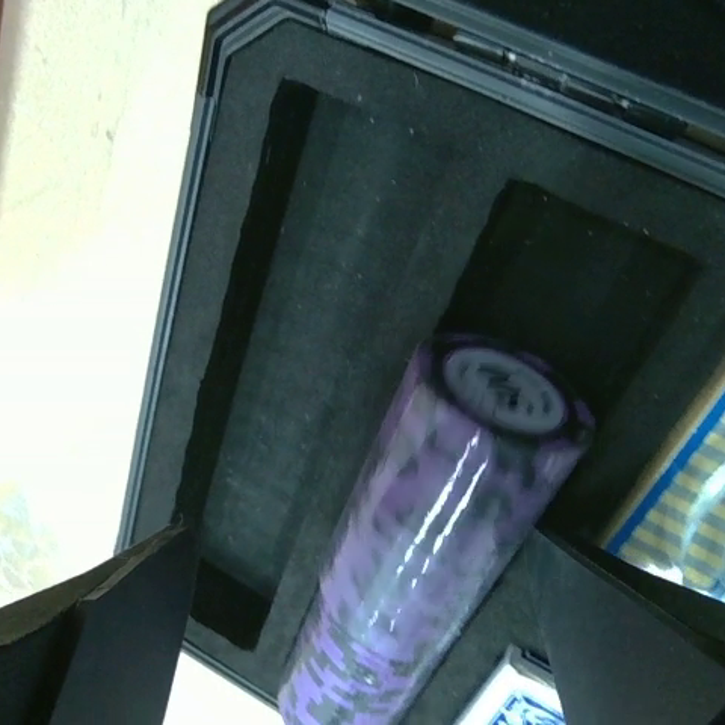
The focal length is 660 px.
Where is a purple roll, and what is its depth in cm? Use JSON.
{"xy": [446, 500], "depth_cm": 13.7}
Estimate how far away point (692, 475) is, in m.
0.125
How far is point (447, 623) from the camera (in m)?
0.157
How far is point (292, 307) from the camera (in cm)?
18.2
